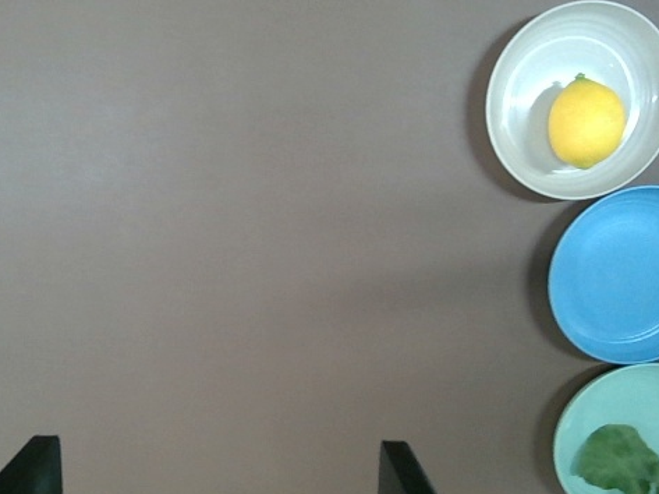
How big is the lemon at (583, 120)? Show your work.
Actual span ~ 7.7 cm
Opposite edges: (557, 95), (614, 151)
Apparent span = sqrt((614 - 557)**2 + (151 - 95)**2) = 80 px
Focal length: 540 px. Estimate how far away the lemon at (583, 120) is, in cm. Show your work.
Distance = focal length * actual span / apparent span = 540 * 7.7 / 80 = 52.0 cm
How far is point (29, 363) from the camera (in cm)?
61.3
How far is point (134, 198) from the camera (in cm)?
58.1
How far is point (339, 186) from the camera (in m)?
0.58
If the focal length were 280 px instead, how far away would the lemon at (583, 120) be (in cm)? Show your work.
Distance = focal length * actual span / apparent span = 280 * 7.7 / 80 = 26.9 cm
